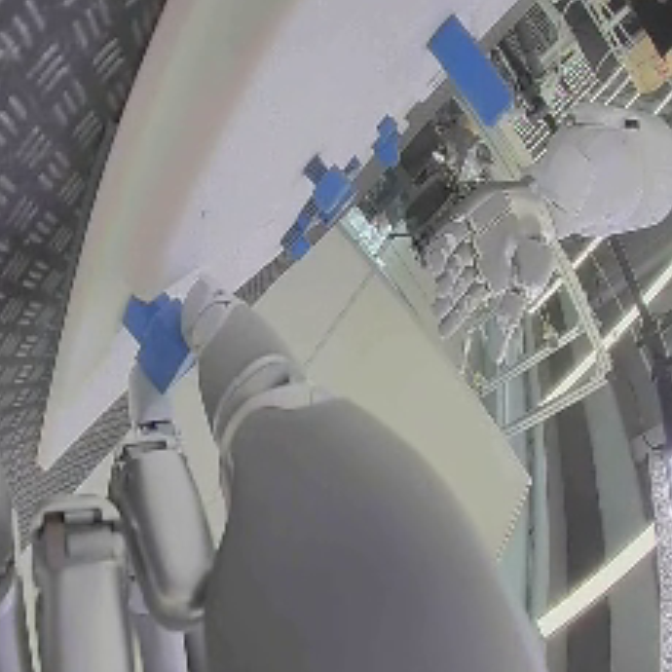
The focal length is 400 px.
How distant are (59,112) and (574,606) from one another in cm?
195.2

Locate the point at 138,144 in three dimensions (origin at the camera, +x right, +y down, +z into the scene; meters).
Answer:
(-0.034, -0.030, 0.064)

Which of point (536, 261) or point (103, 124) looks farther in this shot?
point (536, 261)

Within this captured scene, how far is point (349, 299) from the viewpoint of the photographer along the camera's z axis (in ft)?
4.299

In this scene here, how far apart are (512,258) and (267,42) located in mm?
458

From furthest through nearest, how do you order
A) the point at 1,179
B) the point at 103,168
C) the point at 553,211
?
the point at 553,211 → the point at 103,168 → the point at 1,179

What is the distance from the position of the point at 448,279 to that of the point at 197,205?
411 mm

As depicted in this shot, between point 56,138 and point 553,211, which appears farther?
point 553,211

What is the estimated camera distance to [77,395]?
11.9 centimetres

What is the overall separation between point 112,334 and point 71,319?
27mm

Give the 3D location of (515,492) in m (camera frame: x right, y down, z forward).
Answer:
(0.678, 0.424, 1.349)

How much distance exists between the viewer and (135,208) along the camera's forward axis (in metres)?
0.071

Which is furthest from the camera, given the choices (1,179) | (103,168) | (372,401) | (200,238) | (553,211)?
(372,401)

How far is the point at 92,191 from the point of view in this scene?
0.231 ft

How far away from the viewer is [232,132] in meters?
0.066

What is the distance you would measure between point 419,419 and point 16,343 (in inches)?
50.66

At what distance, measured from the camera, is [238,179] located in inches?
3.44

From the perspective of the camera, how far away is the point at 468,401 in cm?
135.1

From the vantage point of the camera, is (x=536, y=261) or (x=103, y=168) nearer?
(x=103, y=168)

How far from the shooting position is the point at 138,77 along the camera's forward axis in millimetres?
60

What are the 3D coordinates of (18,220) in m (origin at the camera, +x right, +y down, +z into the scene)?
(-0.053, -0.020, 0.054)

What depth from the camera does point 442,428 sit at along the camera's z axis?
1311 millimetres

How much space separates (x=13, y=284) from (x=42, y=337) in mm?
28
